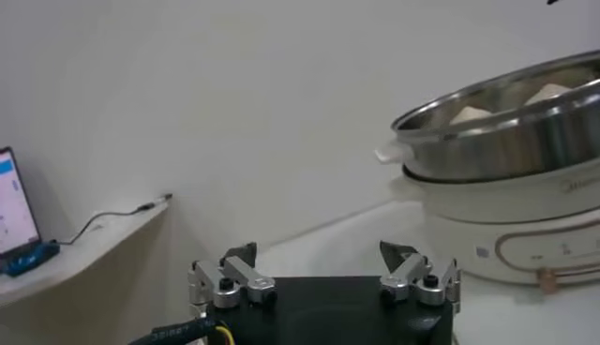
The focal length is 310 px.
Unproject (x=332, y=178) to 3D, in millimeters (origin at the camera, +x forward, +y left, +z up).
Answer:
(758, -72, -8)

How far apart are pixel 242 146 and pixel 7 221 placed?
58.7 cm

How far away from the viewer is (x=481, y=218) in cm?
37.1

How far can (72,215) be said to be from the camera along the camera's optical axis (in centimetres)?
79.3

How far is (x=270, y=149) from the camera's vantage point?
0.746 meters

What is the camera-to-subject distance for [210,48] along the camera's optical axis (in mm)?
703

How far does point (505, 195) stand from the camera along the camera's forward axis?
0.337 metres

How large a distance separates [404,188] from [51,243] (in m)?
0.682

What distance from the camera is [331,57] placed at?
2.304ft

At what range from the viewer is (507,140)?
31.6 centimetres

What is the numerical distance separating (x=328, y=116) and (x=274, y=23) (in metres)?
0.241

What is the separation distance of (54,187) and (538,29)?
1.220 meters

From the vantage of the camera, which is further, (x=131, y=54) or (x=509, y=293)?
(x=131, y=54)

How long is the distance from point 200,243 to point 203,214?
0.264ft

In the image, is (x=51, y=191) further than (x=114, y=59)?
Yes

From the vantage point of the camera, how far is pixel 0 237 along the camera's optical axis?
0.729 m

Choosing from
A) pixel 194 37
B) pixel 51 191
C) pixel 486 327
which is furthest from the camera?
pixel 51 191

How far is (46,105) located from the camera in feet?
2.417

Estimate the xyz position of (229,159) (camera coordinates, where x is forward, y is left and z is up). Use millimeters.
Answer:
(753, 180, 38)

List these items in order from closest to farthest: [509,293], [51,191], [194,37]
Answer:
[509,293] → [194,37] → [51,191]

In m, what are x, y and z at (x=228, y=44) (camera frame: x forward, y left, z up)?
(0.701, 0.171, 0.298)

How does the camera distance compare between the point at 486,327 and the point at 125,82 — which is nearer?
the point at 486,327

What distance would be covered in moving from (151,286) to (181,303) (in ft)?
0.302
